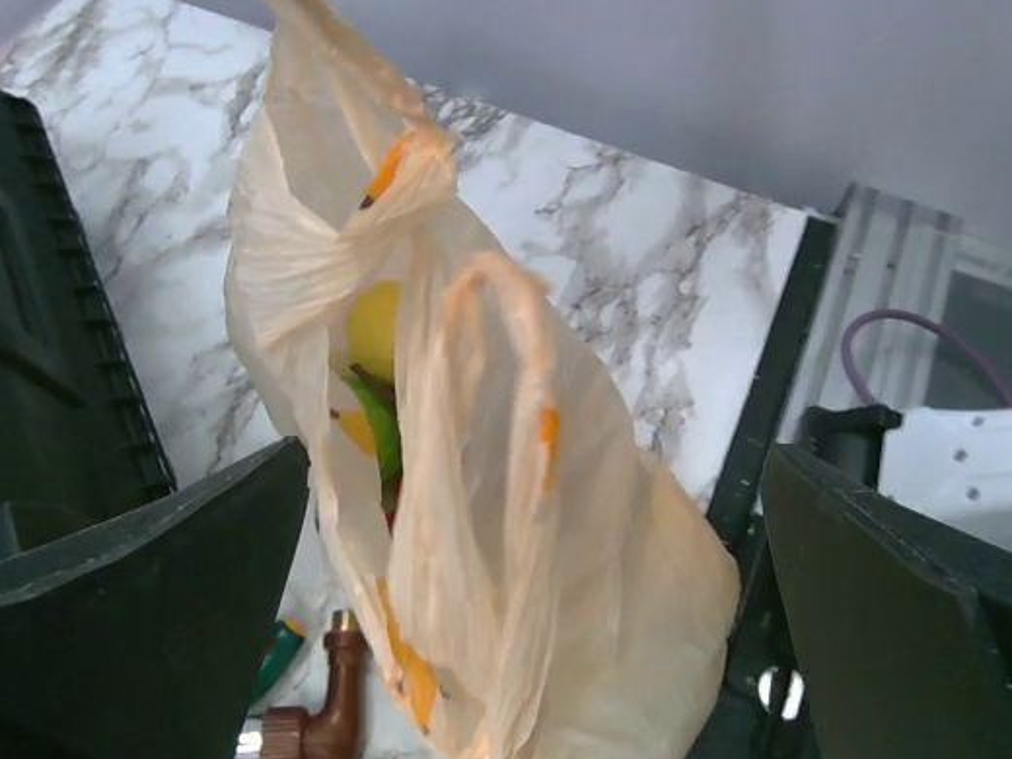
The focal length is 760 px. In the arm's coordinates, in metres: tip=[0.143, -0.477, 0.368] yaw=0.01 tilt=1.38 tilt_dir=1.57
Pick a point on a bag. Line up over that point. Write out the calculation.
Bag: at (580, 612)
Where the gripper would land: (534, 579)
Gap right in the picture ≈ 0.019 m
Gap up in the picture ≈ 0.010 m, after correcting for the viewing angle (in raw pixels, the point is below the landing spot)
Picture right, in the arm's axes = (cos(yaw), sin(yaw)) = (cos(0.01), sin(0.01)) = (1.000, 0.010)
Picture up, in the arm's axes = (-sin(yaw), cos(yaw)) = (-0.010, 1.000)
Move = gap right · picture right + gap up · picture up = 0.019 · (1.000, 0.010) + 0.010 · (-0.010, 1.000) = (0.019, 0.010) m
New position = tip + move = (0.143, -0.477) + (0.019, 0.010) = (0.162, -0.467) m
Distance to move = √(0.019² + 0.010²) = 0.021 m
Lined up before the move (within 0.02 m)? 0.021 ≥ 0.02, so no
